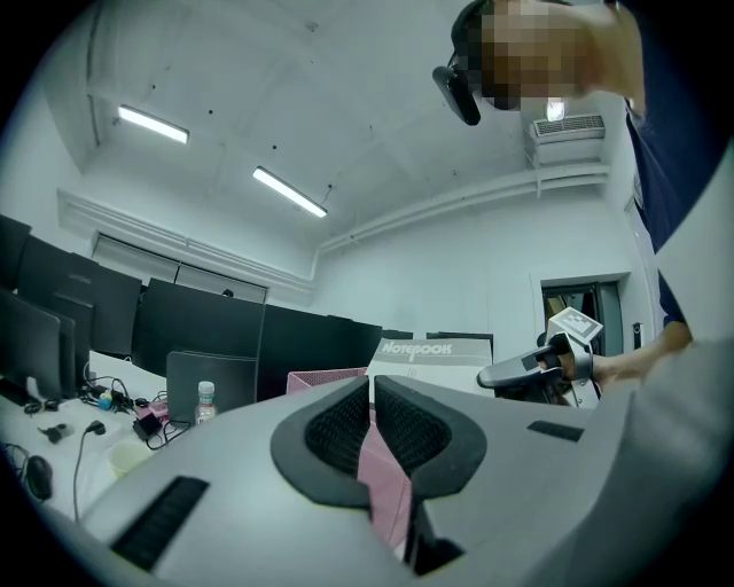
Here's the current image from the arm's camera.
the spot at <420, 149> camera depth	1722 millimetres.
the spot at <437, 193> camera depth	2359 millimetres.
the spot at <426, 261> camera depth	2331 millimetres.
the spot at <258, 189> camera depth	2254 millimetres.
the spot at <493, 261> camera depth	1753 millimetres.
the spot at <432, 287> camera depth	2182 millimetres.
